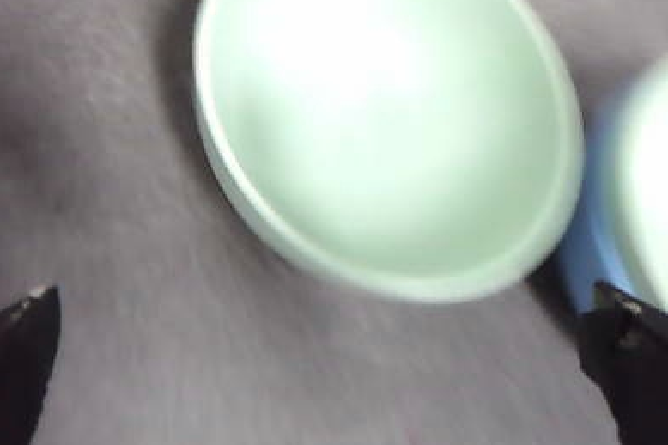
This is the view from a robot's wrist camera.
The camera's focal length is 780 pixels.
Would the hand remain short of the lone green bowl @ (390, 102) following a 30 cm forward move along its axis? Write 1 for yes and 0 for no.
0
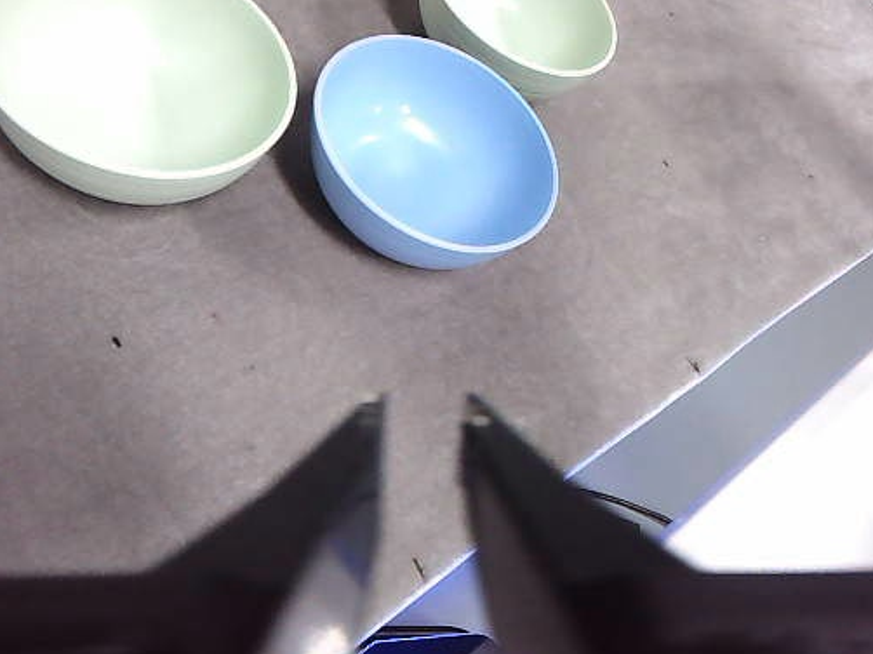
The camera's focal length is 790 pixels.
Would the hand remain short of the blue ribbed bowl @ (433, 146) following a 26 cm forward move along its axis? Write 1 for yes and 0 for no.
1
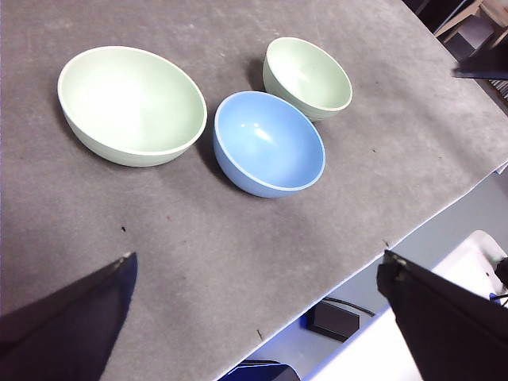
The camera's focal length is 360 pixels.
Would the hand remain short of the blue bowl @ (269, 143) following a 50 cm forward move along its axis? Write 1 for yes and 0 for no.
0
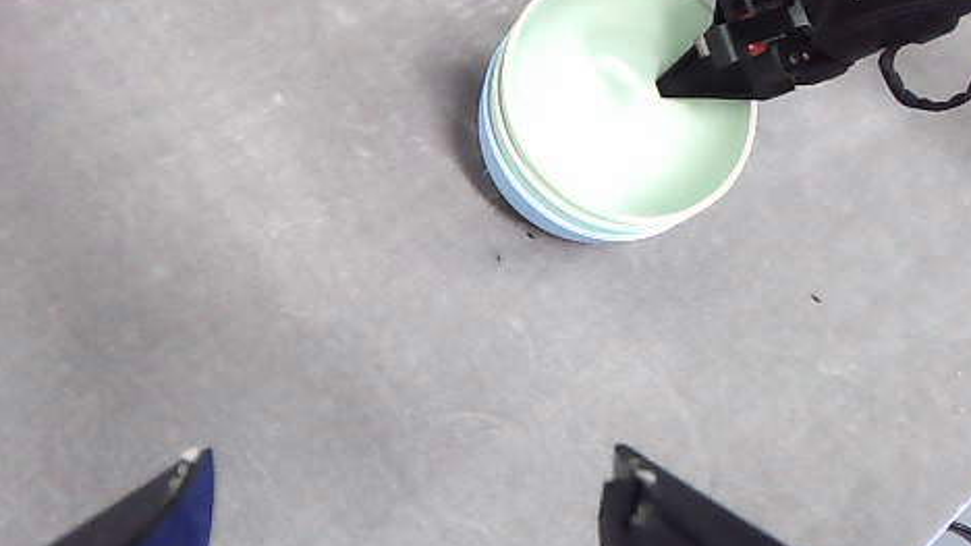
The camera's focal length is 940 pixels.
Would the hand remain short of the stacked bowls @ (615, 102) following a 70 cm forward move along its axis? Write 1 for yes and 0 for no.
0
